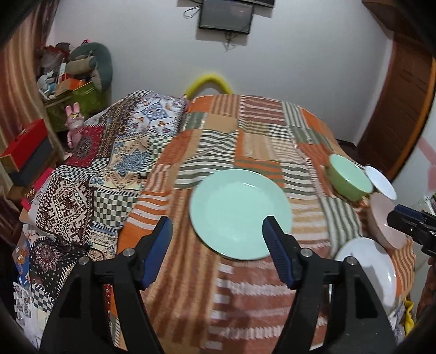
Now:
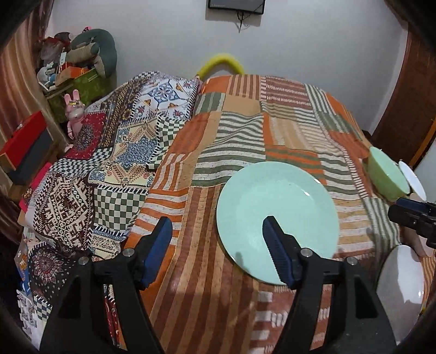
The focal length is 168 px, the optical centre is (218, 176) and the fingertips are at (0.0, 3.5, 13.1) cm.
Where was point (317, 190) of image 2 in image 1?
[274, 191]
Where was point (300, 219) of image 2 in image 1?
[257, 214]
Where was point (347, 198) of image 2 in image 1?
[304, 198]
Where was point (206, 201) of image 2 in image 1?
[184, 199]
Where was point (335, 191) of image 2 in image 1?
[292, 192]
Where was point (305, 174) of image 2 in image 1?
[265, 179]
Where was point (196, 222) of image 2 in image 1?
[177, 214]
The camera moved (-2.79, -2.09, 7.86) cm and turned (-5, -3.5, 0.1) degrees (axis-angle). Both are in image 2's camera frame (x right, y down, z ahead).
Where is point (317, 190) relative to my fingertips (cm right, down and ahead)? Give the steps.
Match in image 1: (274, 191)
Lens distortion: too large to triangulate
Estimated depth ≈ 23.2 cm
Right of the camera ≈ 15.6 cm
Down from the camera ≈ 2.3 cm
Offset = (right, down, depth) - fingertips = (15.6, 2.3, 23.2) - (0.0, 3.5, 13.1) = (15.6, -1.2, 10.1) cm
If I closed now, would that point be between the fingertips? no
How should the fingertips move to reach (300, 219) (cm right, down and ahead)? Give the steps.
Match in image 1: (257, 214)
Lens distortion: too large to triangulate
Estimated depth ≈ 21.1 cm
Right of the camera ≈ 11.6 cm
Down from the camera ≈ 6.1 cm
Offset = (right, down, depth) - fingertips = (11.6, 6.1, 21.1) - (0.0, 3.5, 13.1) = (11.6, 2.6, 8.0) cm
If I closed now, would that point be between the fingertips? no
